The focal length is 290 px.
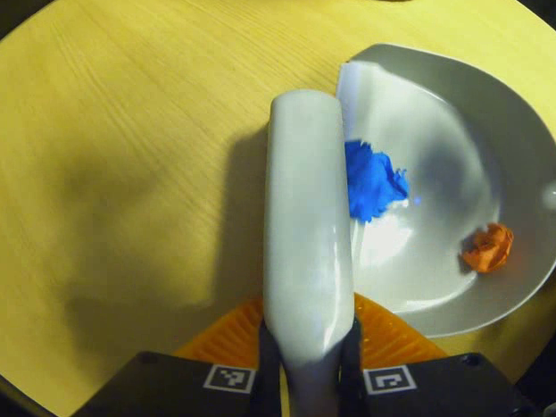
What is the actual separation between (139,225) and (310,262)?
0.379 ft

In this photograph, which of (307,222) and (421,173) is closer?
(307,222)

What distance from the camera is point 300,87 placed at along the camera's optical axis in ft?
0.623

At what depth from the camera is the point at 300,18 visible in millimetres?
204

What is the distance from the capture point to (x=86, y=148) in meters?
0.174

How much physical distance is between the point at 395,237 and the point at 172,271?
142 mm

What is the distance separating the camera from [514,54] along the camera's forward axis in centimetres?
19.9

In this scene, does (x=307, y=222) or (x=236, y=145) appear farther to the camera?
(x=236, y=145)

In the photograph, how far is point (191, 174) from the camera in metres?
0.175

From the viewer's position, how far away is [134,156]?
17.5 centimetres

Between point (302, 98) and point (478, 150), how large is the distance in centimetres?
14.2

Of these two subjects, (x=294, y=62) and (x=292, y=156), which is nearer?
(x=292, y=156)

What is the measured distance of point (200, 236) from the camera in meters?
0.169

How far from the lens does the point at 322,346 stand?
10.3 centimetres

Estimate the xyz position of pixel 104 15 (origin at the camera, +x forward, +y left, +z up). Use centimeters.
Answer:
(19.5, 19.7, 22.0)

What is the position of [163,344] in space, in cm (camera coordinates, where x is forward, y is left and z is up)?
(15.8, 7.6, -10.3)

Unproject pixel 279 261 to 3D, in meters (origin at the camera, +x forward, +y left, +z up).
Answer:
(0.116, 0.000, -0.025)

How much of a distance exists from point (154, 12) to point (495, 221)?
36.4cm

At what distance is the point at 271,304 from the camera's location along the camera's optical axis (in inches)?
4.42

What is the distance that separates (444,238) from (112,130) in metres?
0.248

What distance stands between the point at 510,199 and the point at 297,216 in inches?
6.52
